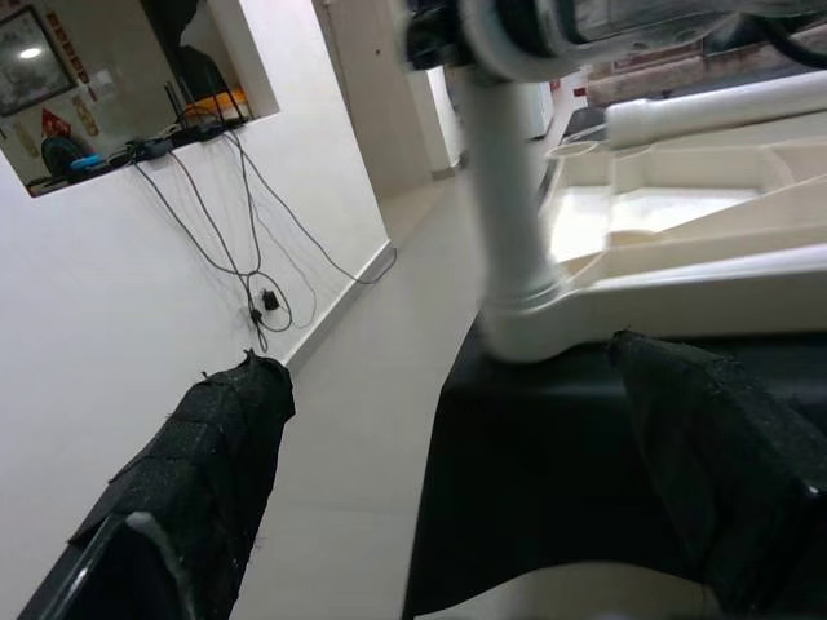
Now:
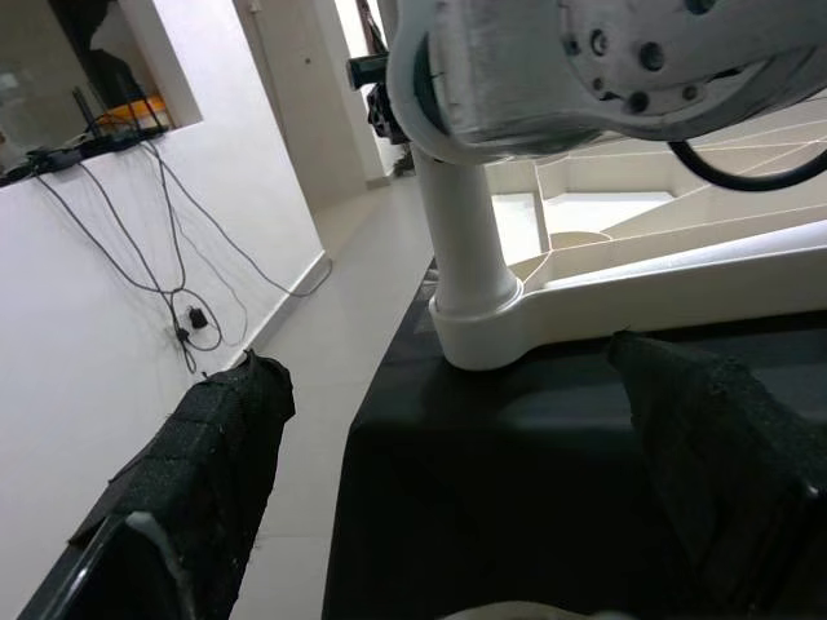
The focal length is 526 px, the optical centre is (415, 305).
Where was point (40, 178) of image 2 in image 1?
[137, 166]
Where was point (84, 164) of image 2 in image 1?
[174, 153]
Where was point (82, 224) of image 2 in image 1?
[171, 208]
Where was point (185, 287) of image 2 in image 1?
[260, 270]
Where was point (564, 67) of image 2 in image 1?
moved
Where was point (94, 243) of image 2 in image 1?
[181, 226]
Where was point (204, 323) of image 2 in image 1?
[276, 305]
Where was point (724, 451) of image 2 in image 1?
on the gripper
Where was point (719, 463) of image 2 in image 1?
on the gripper
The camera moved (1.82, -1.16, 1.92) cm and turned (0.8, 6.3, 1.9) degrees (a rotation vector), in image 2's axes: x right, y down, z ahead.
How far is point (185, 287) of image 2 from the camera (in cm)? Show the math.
In image 1: (260, 270)
Lens distortion: small
Corrected for the turn = (260, 270) rotated by (-0.8, -6.3, -1.9) degrees = (194, 282)
Parallax in x = 194 - 185 = 9 px, too small to triangulate
Estimated depth ≈ 147.7 cm
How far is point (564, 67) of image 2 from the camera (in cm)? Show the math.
In image 1: it moved, so can't triangulate
Estimated depth ≈ 15.0 cm
